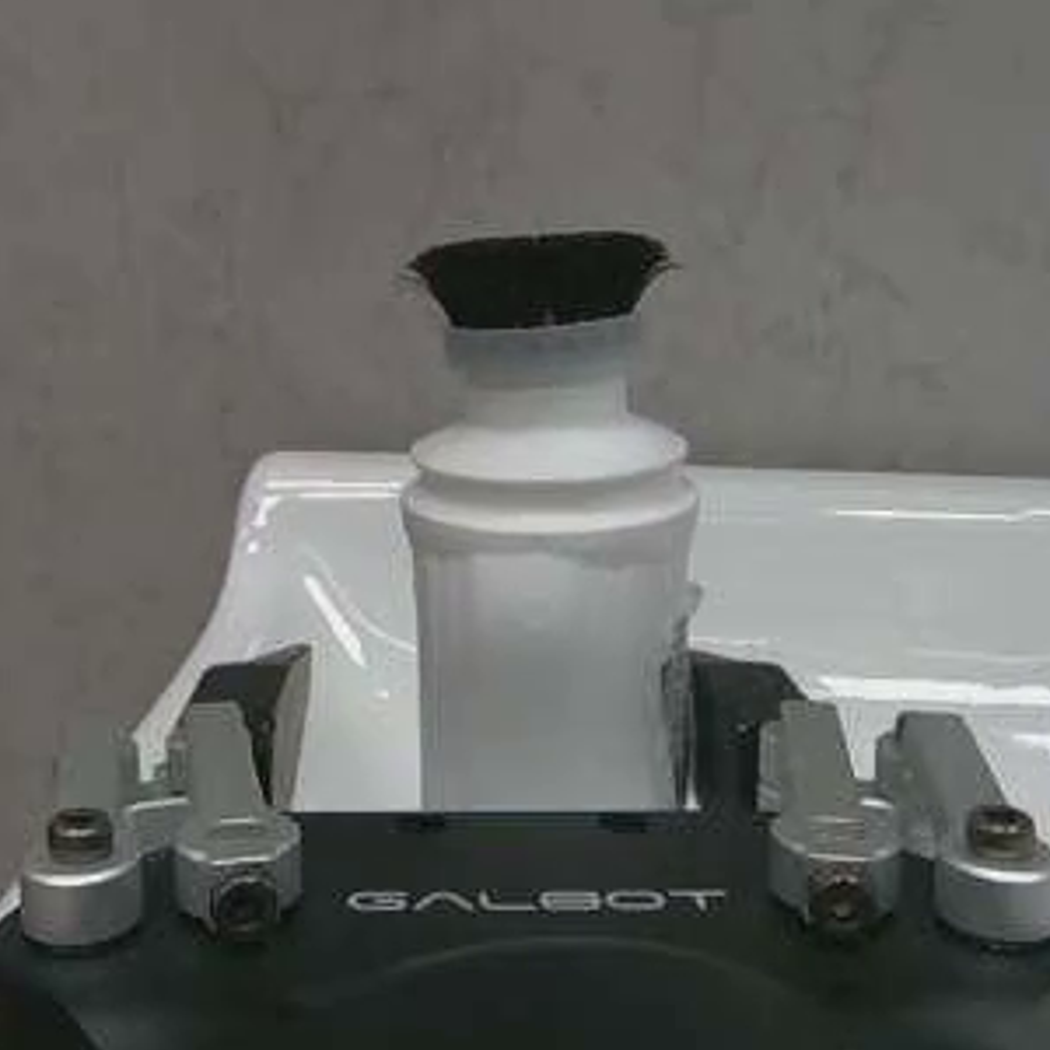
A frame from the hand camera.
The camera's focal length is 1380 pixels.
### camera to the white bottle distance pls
169mm.

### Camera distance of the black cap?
174mm.

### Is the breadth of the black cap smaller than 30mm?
Yes.

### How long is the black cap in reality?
29mm.

